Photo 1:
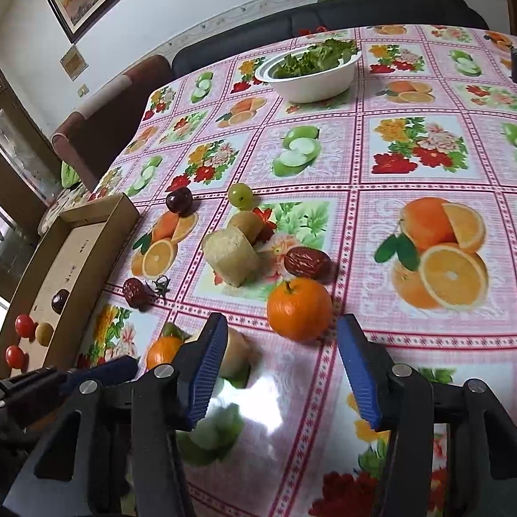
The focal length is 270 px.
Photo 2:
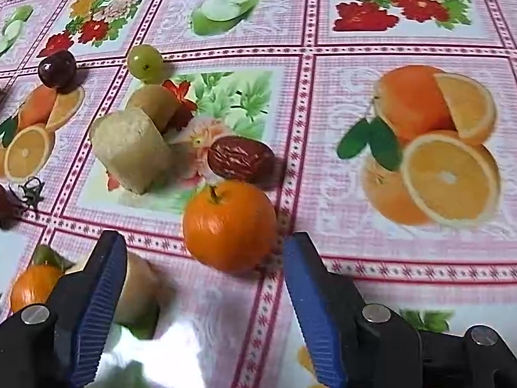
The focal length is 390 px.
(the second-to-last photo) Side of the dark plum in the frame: left.
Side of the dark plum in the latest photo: left.
